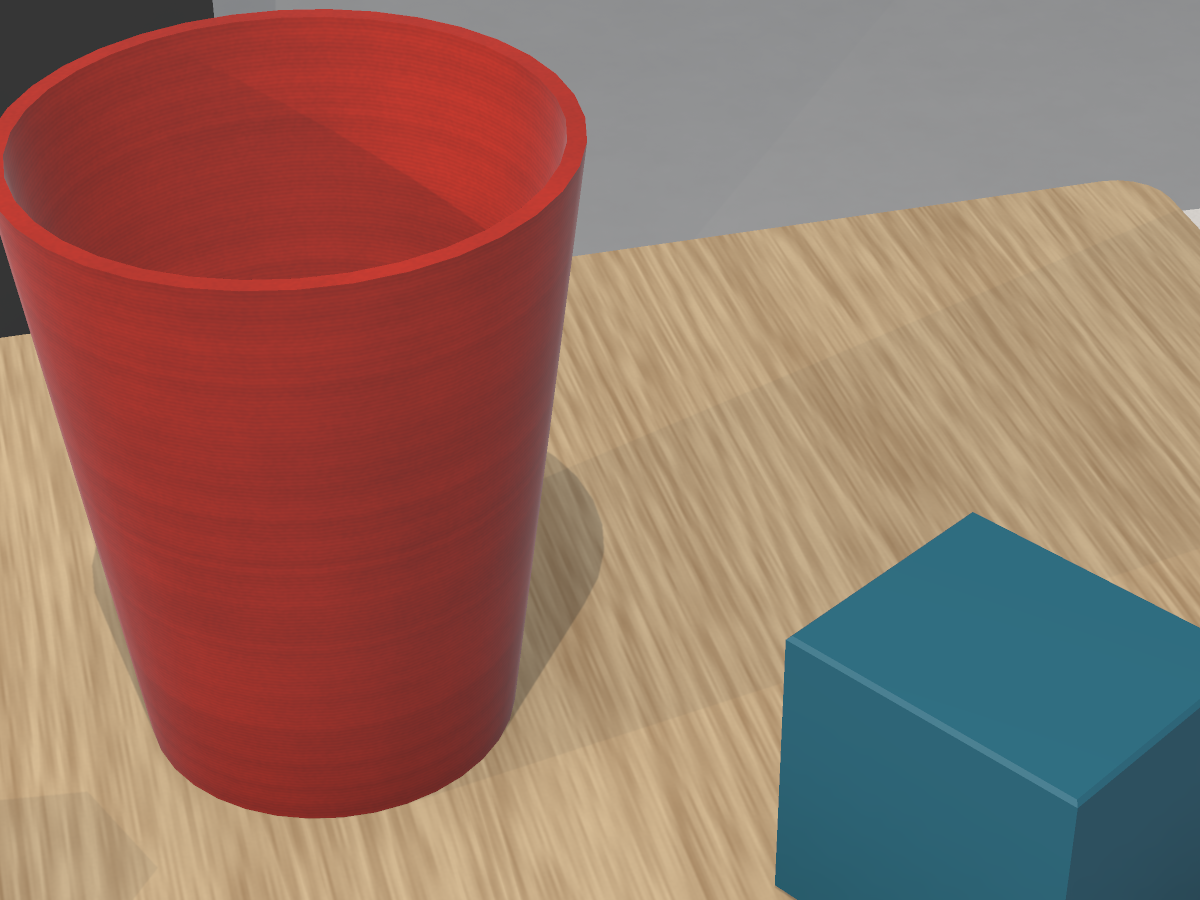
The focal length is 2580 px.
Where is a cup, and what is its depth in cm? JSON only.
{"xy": [307, 414], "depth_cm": 36.7}
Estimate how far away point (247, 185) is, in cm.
43.5
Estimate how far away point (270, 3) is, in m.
2.671
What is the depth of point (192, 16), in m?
1.432
